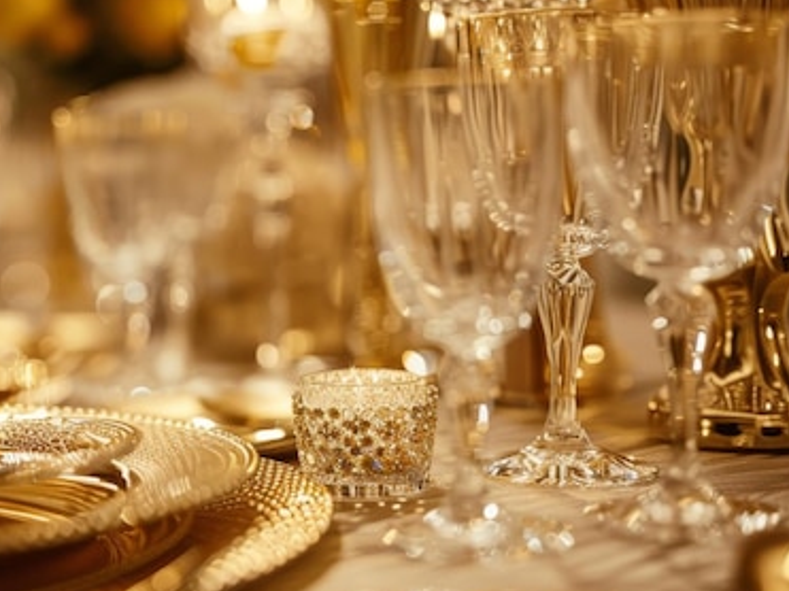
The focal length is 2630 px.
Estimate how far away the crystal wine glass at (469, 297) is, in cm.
105.9
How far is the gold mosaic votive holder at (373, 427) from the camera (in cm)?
116.0
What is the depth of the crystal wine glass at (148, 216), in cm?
157.9
